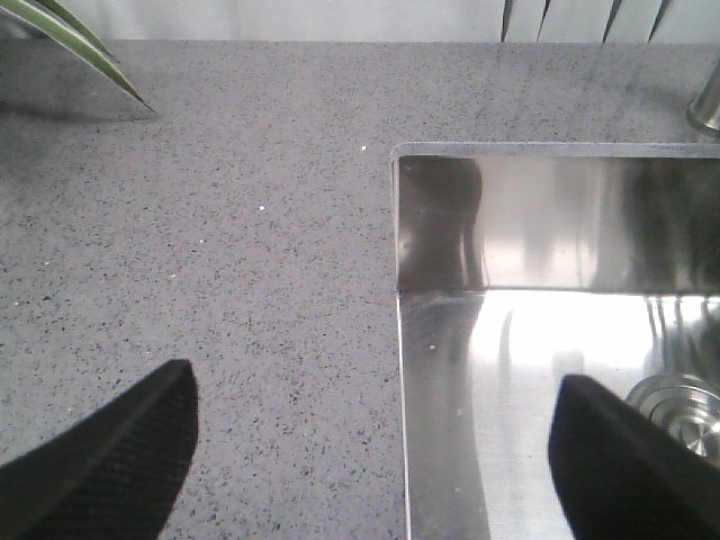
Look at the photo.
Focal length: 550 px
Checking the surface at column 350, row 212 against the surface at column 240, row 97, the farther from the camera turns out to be the surface at column 240, row 97.
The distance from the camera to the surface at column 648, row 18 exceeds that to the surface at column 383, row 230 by 16.1 cm.
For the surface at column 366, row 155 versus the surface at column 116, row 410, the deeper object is the surface at column 366, row 155.
